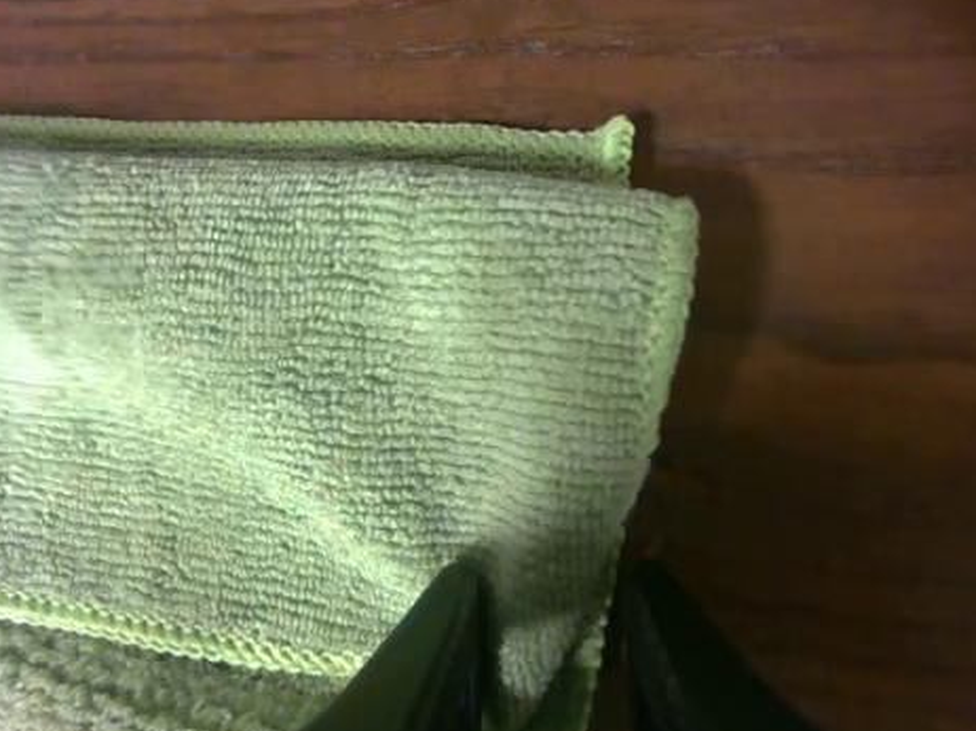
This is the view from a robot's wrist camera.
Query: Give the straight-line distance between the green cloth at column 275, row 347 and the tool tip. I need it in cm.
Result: 5.4
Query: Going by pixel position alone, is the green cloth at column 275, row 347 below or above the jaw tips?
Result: above
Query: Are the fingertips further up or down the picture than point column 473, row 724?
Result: up
